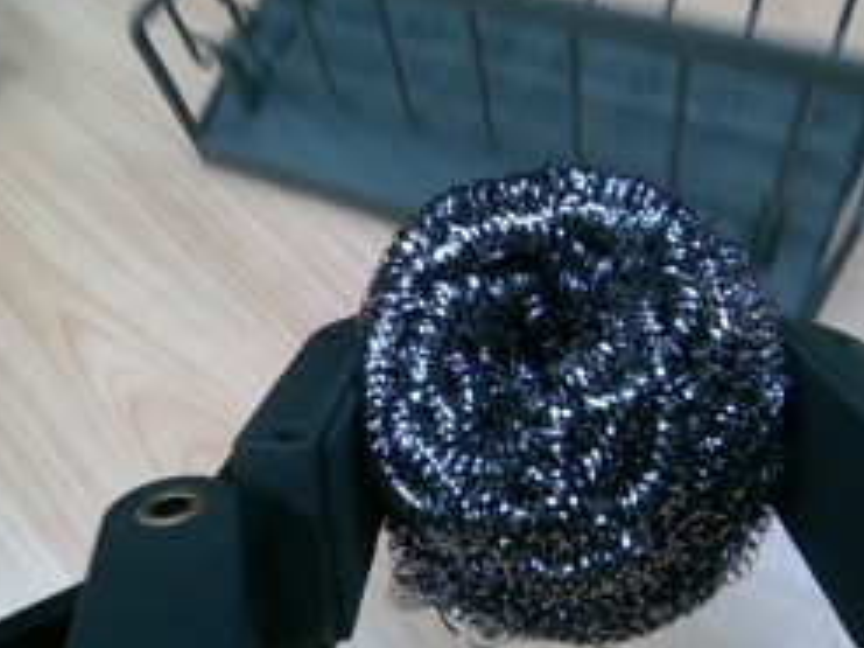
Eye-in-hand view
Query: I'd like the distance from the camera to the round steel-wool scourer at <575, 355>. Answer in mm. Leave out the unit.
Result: 84
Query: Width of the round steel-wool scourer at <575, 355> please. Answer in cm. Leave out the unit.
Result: 4.7
